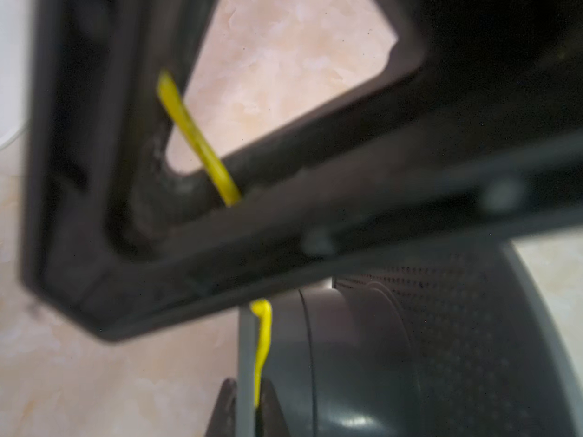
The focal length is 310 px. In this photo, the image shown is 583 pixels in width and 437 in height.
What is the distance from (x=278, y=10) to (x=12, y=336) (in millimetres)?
389

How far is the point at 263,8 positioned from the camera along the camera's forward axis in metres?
0.34

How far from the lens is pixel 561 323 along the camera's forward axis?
27.4 centimetres

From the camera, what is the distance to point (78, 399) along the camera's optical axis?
226 millimetres

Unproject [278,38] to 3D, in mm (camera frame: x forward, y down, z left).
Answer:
(327, -176, 16)

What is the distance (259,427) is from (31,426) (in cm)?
26.7

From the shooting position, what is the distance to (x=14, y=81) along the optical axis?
290mm

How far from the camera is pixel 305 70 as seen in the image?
1.046 ft

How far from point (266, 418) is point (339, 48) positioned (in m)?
0.33

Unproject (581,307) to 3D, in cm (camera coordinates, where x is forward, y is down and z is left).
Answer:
(27.8, 6.4, -21.9)

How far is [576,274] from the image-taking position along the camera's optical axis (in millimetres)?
285

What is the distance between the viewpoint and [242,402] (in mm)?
69

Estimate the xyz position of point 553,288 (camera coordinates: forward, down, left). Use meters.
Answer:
(0.281, 0.051, -0.202)

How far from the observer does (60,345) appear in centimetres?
23.4

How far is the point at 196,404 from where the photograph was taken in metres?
0.23
